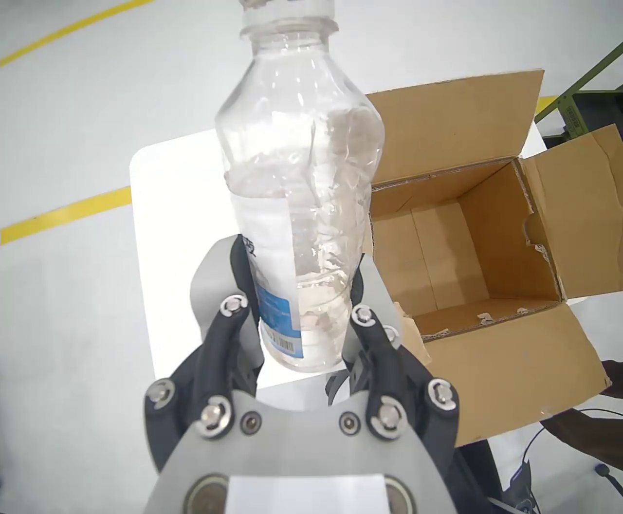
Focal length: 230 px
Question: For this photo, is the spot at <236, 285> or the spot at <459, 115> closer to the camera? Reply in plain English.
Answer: The spot at <236, 285> is nearer the lens.

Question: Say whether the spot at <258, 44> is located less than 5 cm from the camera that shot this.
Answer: No

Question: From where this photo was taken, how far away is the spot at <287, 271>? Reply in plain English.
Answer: Maybe 9.5 cm.

